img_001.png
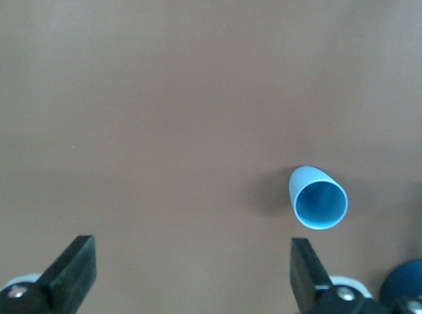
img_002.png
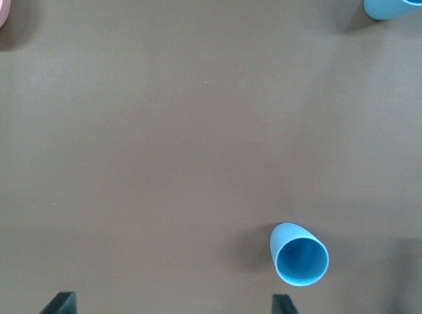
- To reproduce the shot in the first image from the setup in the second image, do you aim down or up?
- down
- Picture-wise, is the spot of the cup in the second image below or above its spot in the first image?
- below
